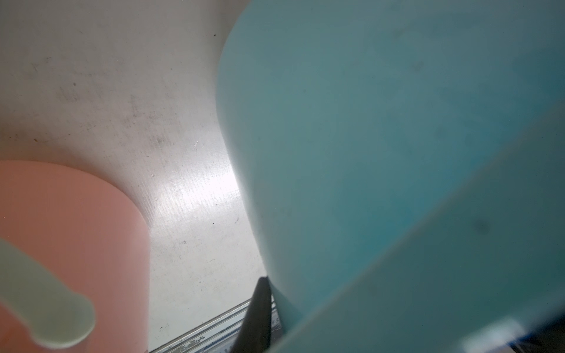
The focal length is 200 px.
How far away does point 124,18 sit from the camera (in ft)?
0.521

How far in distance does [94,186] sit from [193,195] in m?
0.092

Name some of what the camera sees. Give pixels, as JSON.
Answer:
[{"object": "pink bucket", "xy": [76, 229]}, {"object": "blue bucket", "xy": [367, 153]}]

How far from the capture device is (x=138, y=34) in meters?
0.166

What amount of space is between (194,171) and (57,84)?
0.127 m

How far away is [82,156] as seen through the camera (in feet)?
0.603

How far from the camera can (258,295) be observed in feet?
0.264

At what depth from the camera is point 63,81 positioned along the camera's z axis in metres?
0.159

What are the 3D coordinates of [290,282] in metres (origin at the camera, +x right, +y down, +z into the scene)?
(0.003, 0.038, 0.076)

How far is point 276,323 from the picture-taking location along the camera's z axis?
0.076m

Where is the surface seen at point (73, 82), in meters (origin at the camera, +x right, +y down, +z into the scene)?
(-0.171, -0.072, 0.161)

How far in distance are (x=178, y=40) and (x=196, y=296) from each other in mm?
331

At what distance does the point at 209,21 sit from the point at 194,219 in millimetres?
209

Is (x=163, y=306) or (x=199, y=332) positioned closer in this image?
(x=163, y=306)

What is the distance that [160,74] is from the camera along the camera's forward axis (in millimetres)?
183

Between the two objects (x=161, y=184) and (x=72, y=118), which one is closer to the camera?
(x=72, y=118)

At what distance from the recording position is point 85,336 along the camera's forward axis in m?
0.071

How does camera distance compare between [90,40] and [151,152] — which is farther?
[151,152]
